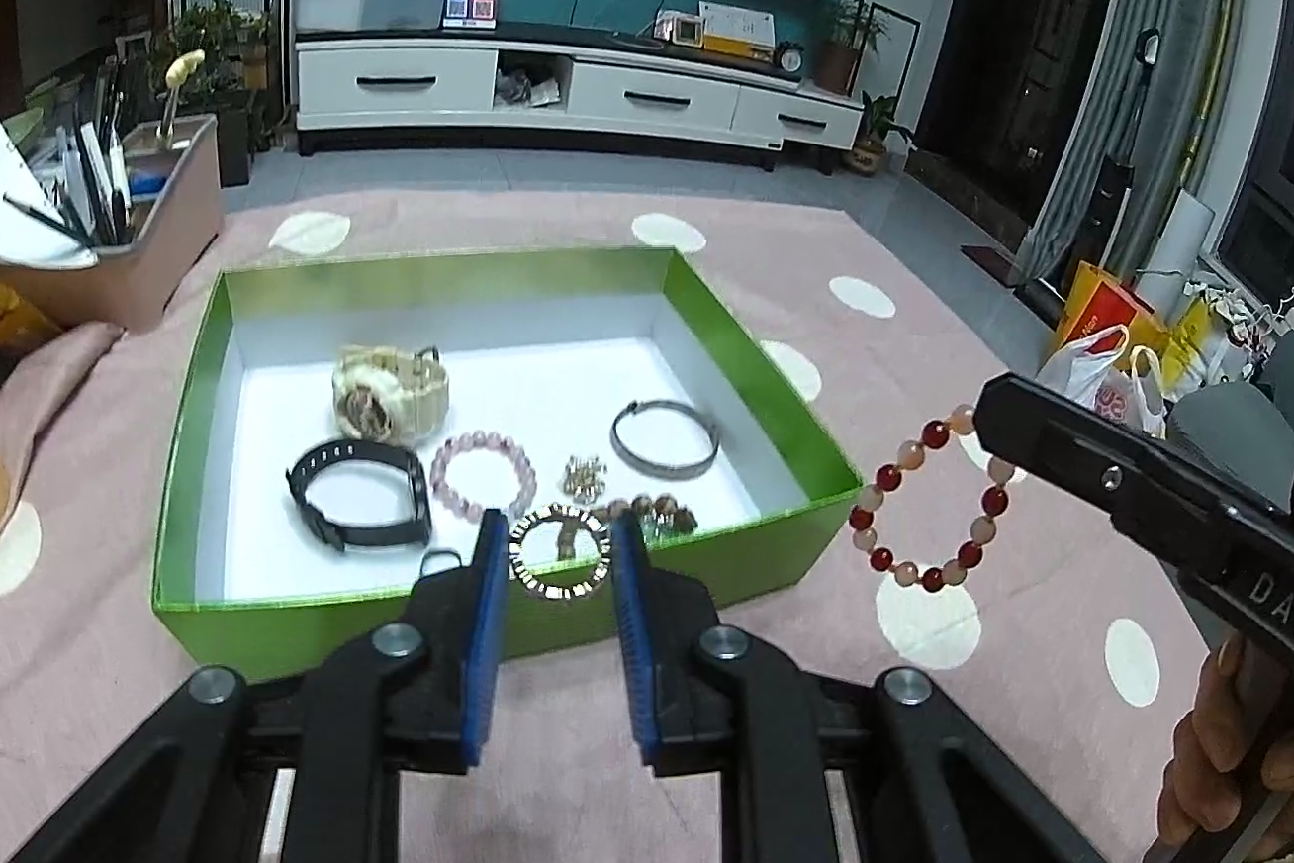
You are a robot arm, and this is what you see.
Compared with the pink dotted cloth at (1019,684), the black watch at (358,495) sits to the left in the photo.
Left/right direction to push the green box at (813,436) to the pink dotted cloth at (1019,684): right.
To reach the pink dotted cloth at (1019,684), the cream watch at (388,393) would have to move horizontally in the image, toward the right.
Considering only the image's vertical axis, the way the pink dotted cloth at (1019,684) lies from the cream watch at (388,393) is down.
